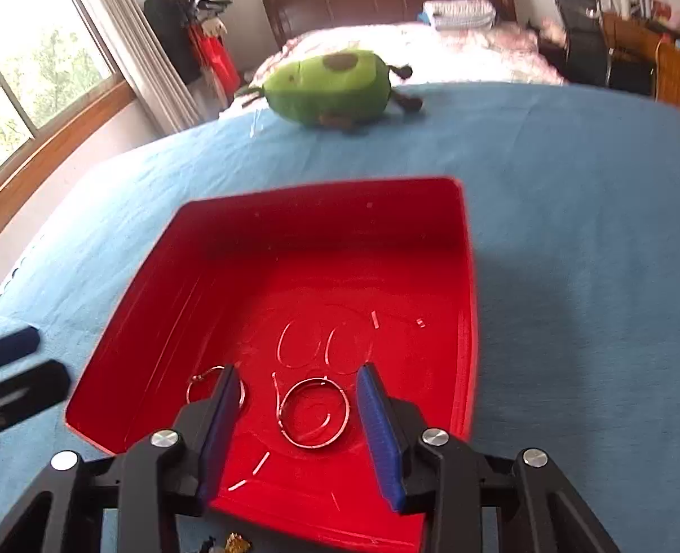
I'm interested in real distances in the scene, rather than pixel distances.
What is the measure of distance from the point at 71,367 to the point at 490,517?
0.414 metres

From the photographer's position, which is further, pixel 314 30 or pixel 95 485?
pixel 314 30

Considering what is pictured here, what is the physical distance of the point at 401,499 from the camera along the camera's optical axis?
6.4 centimetres

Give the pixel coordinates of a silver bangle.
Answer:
(314, 413)

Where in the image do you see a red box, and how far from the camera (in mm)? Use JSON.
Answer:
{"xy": [320, 204], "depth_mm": 279}

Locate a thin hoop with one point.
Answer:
[202, 387]

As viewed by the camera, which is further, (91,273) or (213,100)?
(213,100)

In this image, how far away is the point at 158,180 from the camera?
526 mm

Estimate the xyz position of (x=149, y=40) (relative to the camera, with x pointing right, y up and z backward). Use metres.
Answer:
(-1.034, 1.375, -1.418)

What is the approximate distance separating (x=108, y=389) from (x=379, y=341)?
21.2 cm

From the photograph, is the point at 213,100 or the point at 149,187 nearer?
the point at 149,187

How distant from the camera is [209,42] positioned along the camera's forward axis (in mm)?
1762

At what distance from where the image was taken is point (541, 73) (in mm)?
1207

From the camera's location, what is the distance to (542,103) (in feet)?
1.308

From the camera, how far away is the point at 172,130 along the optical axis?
1.740 meters

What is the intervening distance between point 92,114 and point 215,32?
1.026 metres

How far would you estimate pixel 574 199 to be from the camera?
10.90 inches

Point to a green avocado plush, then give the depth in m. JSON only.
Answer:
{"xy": [331, 86], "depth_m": 0.409}

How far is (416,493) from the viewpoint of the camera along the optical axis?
0.209 feet

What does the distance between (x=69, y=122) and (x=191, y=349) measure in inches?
67.65

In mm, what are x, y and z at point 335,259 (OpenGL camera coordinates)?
(-4, 14, -302)
